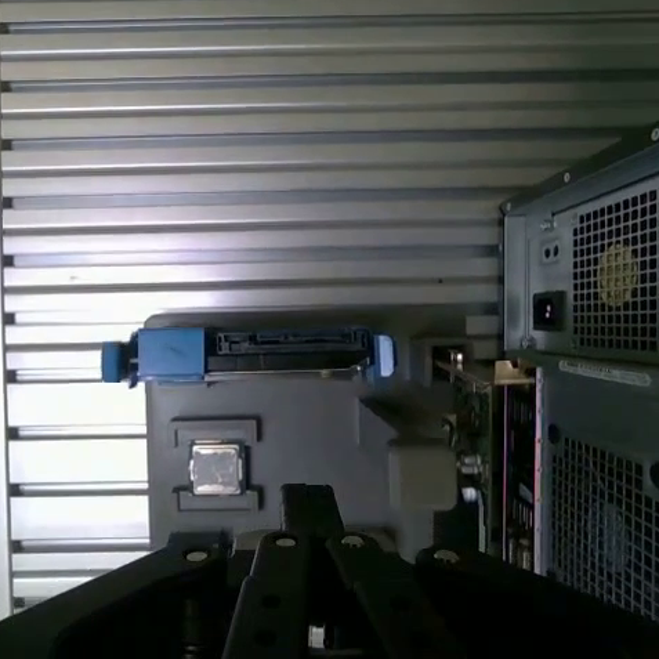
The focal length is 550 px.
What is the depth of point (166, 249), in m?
0.372
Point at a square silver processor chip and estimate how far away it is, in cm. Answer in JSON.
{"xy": [217, 462], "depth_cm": 35.5}
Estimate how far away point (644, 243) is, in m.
0.252
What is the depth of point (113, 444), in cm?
37.3
